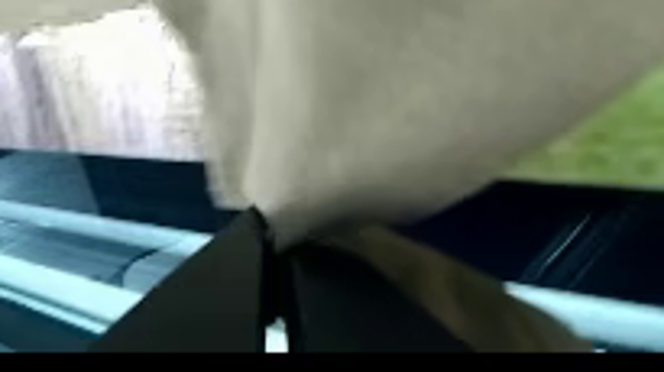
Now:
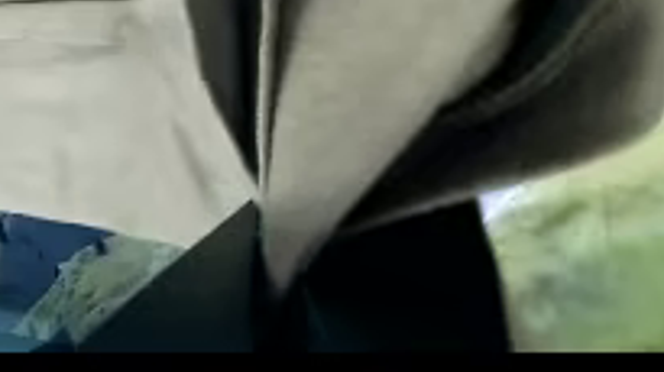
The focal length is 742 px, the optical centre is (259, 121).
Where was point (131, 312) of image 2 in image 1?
on the gripper
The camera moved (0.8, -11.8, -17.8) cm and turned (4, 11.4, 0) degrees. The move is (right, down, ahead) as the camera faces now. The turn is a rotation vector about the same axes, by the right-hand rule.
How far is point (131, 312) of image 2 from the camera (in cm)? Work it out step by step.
In image 1: it moves with the camera, so can't triangulate
Depth ≈ 10.9 cm
